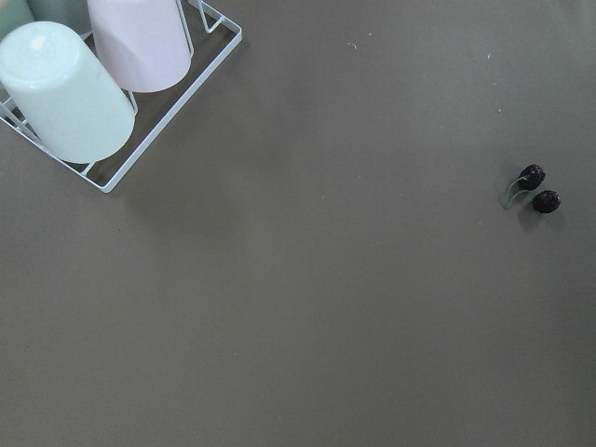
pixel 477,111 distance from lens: 49.7 centimeters
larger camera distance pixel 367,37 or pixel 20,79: pixel 367,37
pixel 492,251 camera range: 45.8 centimeters
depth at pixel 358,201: 45.3 centimeters
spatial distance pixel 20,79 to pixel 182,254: 19.9 centimeters
